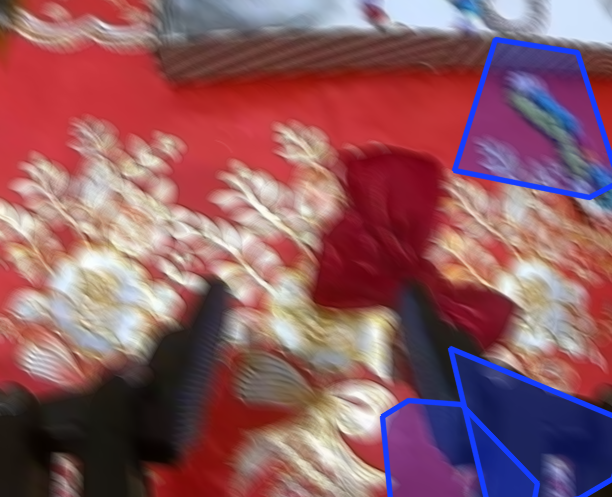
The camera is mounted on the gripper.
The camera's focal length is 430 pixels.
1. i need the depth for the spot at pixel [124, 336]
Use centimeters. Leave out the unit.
17.2
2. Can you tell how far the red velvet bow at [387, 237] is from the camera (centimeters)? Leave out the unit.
16.6
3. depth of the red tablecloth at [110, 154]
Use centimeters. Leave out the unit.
18.5
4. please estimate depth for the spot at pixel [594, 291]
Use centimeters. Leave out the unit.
19.7
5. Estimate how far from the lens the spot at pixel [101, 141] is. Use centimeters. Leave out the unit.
18.5
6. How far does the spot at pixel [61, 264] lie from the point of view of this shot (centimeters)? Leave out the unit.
17.4
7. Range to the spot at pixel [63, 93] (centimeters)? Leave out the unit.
18.5
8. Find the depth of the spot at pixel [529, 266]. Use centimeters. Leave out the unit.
19.5
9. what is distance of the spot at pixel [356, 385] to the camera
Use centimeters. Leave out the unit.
17.8
